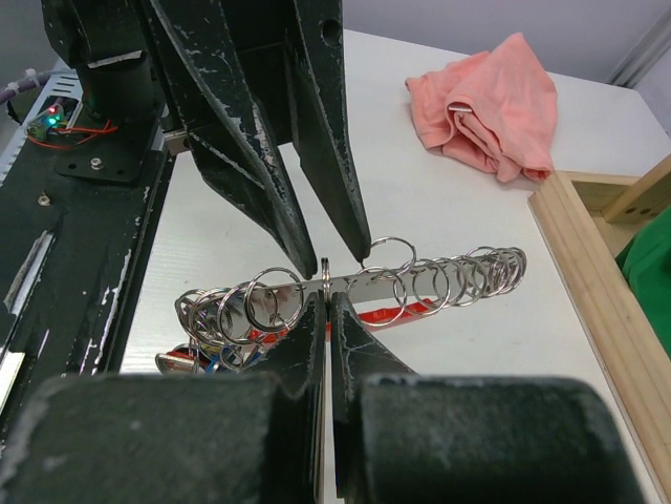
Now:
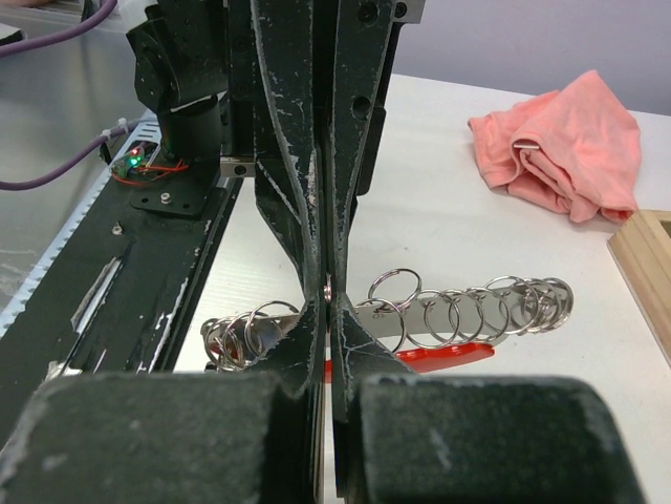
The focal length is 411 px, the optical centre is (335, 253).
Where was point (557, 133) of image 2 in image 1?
[487, 96]
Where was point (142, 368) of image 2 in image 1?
[92, 345]
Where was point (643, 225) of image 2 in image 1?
[558, 184]
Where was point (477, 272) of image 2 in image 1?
[416, 231]
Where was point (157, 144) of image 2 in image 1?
[78, 101]
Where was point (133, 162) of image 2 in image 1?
[52, 121]
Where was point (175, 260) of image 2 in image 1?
[115, 231]
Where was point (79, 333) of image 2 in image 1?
[15, 314]
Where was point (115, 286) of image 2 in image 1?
[50, 261]
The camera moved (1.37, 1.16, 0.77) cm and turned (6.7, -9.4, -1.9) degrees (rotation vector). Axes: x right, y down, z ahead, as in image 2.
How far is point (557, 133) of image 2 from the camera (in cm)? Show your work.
Match in image 1: (487, 96)
Lens distortion: small
Corrected for the turn = (487, 96) rotated by (-6.7, 9.4, 1.9) degrees = (566, 145)
Parallax in y = 145 − 133 = 12 px
Pixels from centre = 145 − 253 = -108 px
Depth = (focal length × move down − pixels from centre × move ahead) ÷ parallax = (411 × 1.16 − (-108) × 0.77) ÷ 12 = (476.76 − (-83.16)) ÷ 12 = 559.92 ÷ 12 = 46.7 cm
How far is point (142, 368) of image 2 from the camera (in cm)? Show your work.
Match in image 1: (92, 345)
Lens distortion: small
Corrected for the turn = (92, 345) rotated by (-6.7, 9.4, 1.9) degrees = (166, 381)
Parallax in x = 166 − 142 = 24 px
Pixels from centre = 166 − 335 = -169 px
Depth = (focal length × move right − pixels from centre × move ahead) ÷ parallax = (411 × 1.37 − (-169) × 0.77) ÷ 24 = (563.07 − (-130.13)) ÷ 24 = 693.2 ÷ 24 = 28.9 cm
